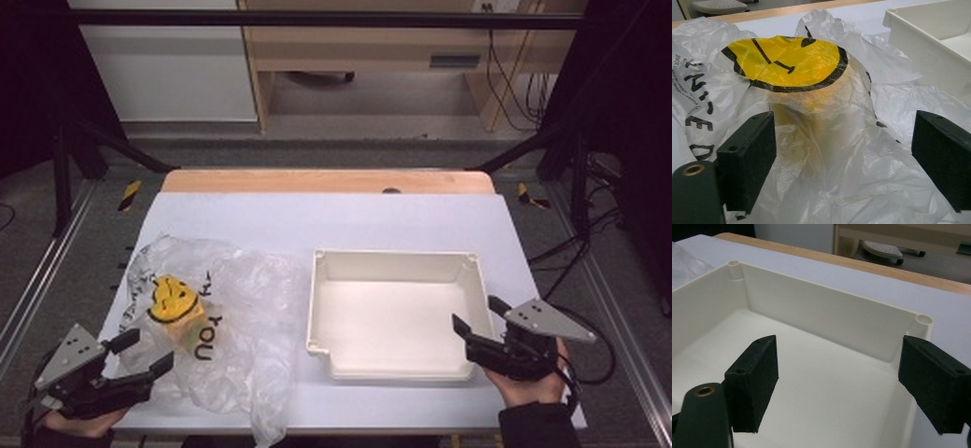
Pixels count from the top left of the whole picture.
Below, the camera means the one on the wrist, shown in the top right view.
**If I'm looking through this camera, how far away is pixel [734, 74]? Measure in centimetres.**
14.5

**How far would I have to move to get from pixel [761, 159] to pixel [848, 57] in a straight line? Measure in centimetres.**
9.7

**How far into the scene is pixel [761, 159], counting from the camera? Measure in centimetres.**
7.8

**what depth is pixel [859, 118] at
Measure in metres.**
0.119

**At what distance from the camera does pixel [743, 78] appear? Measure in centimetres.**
14.4

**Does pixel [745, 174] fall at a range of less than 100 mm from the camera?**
yes

